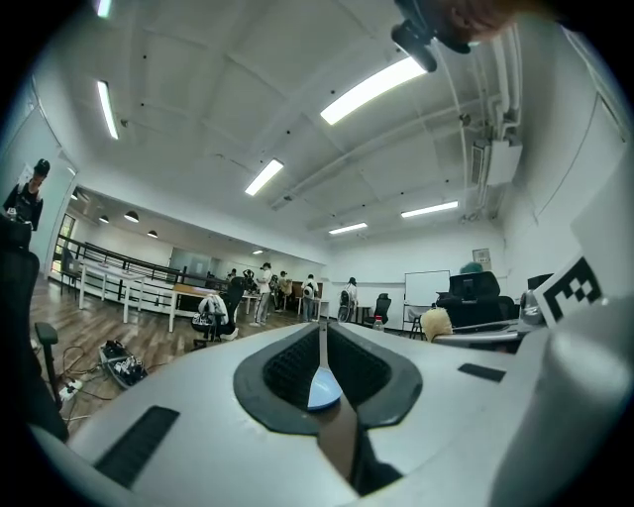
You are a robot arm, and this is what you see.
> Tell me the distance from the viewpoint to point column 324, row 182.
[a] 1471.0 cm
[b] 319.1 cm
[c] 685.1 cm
b
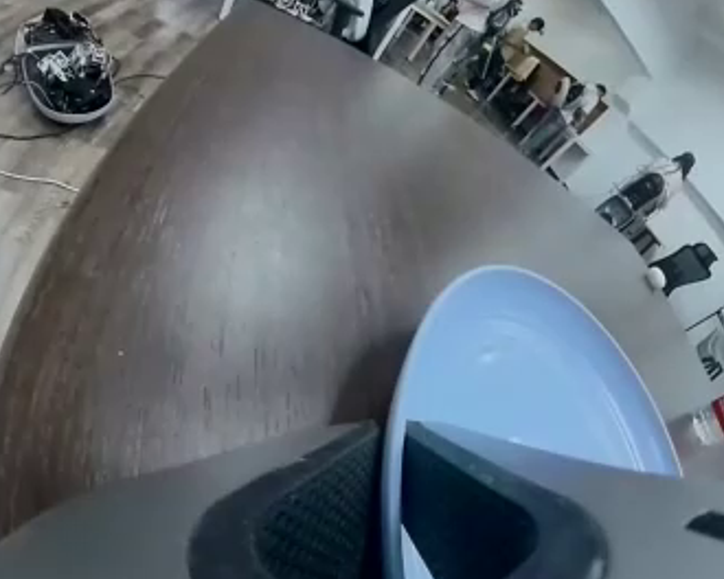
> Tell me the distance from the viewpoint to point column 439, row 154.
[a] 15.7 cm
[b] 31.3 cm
b
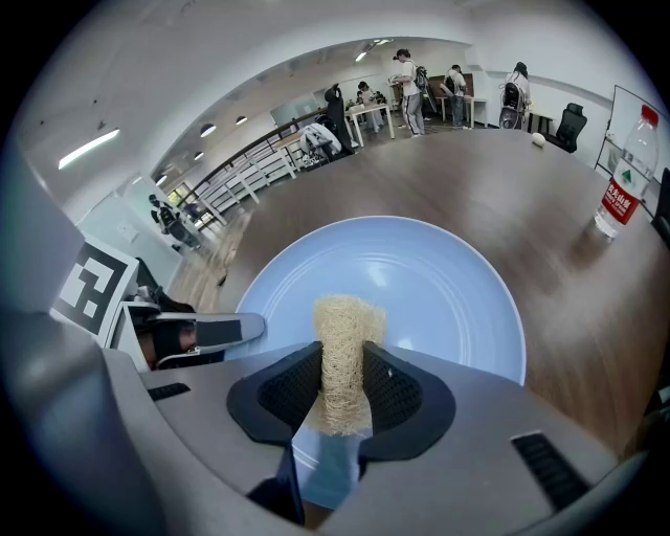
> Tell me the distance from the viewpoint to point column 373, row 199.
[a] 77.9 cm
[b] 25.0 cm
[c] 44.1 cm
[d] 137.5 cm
b
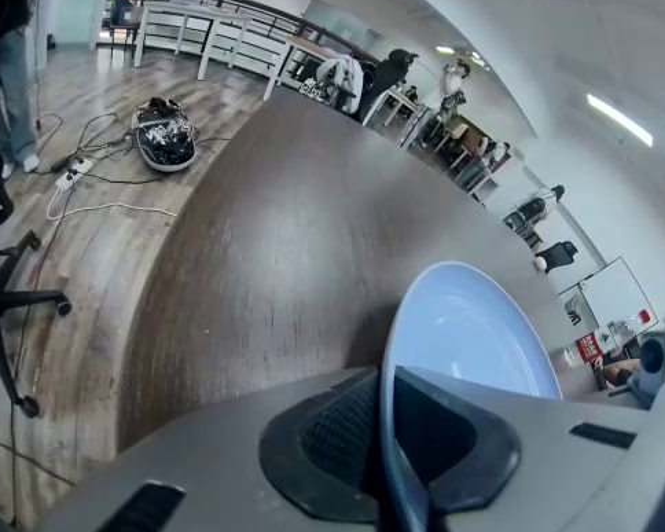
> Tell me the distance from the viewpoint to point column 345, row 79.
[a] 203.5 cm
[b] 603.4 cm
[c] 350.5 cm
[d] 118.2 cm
d
